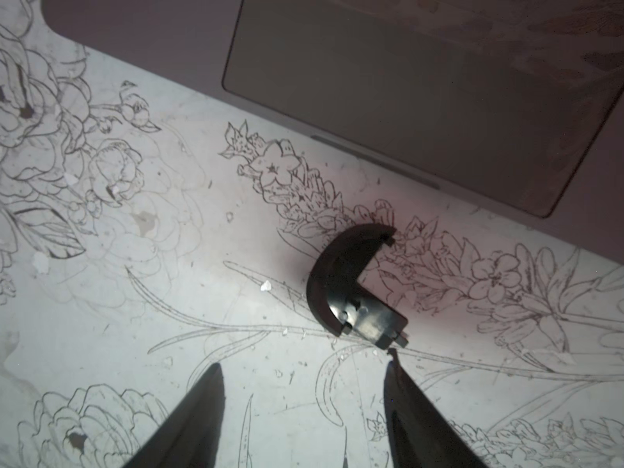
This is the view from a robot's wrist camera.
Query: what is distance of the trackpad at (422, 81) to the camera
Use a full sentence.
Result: The trackpad at (422, 81) appears at a camera distance of 0.098 m.
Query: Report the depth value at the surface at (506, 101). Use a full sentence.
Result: The estimated depth of the surface at (506, 101) from the camera is 0.096 m.
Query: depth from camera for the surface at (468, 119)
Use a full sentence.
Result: In this image, the depth of the surface at (468, 119) is roughly 0.099 m.
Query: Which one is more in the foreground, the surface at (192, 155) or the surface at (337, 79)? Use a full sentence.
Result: For the surface at (192, 155) versus the surface at (337, 79), closer to the camera is the surface at (337, 79).
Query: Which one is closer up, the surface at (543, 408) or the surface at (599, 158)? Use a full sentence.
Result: Of the surface at (543, 408) and the surface at (599, 158), the shallower in depth is the surface at (599, 158).
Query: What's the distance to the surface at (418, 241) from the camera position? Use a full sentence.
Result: The surface at (418, 241) sits 0.120 m from the camera.
